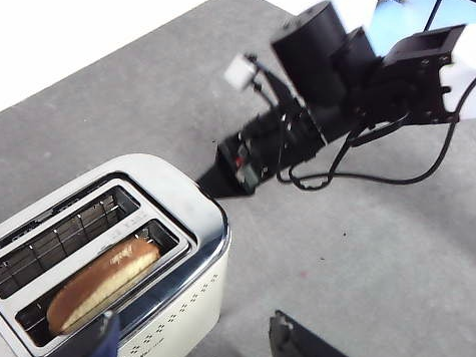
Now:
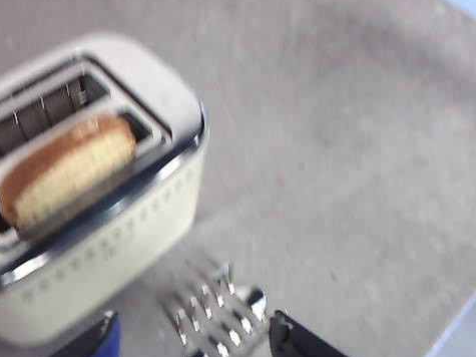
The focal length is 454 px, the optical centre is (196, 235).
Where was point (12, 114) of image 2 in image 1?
[52, 229]
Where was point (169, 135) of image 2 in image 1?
[195, 240]
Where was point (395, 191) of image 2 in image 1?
[418, 279]
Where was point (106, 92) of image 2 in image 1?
[136, 206]
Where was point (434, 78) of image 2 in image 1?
[444, 169]
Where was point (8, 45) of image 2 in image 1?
[45, 158]
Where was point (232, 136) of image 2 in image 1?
[253, 232]
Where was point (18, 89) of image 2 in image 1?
[57, 206]
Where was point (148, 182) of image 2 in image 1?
[176, 284]
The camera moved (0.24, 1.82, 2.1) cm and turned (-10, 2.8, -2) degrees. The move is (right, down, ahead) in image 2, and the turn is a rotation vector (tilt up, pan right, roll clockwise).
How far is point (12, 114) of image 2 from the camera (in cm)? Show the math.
Same point in image 1: (52, 229)
Lens distortion: small
Corrected for the turn = (52, 229) rotated by (10, -2.8, 2) degrees = (26, 142)
Disparity in y = 142 - 114 = 28 px
Pixels from centre = 142 - 235 = -93 px
Depth = (focal length * move down - pixels from centre * move ahead) / disparity = (454 * 1.82 - (-93) * 2.1) / 28 = (826.28 - (-195.3)) / 28 = 1021.58 / 28 = 36.5 cm
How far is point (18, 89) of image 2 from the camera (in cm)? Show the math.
Same point in image 1: (57, 206)
Lens distortion: small
Corrected for the turn = (57, 206) rotated by (10, -2.8, 2) degrees = (31, 118)
Disparity in y = 118 - 89 = 29 px
Pixels from centre = 118 - 235 = -117 px
Depth = (focal length * move down - pixels from centre * move ahead) / disparity = (454 * 1.82 - (-117) * 2.1) / 29 = (826.28 - (-245.7)) / 29 = 1071.98 / 29 = 37.0 cm
